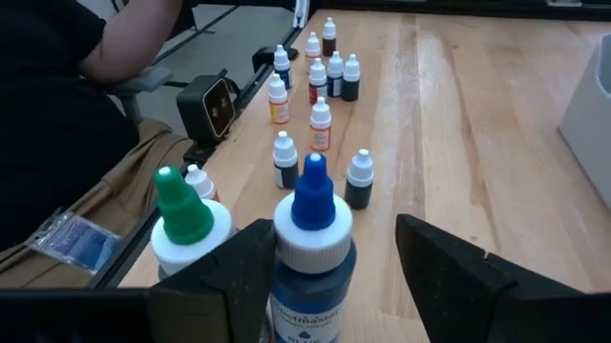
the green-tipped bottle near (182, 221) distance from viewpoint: 3.7 inches
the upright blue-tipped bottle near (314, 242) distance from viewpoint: 3.8 inches
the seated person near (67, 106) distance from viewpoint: 19.4 inches
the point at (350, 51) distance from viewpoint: 17.4 inches
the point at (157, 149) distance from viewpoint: 23.9 inches
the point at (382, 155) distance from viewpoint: 10.8 inches
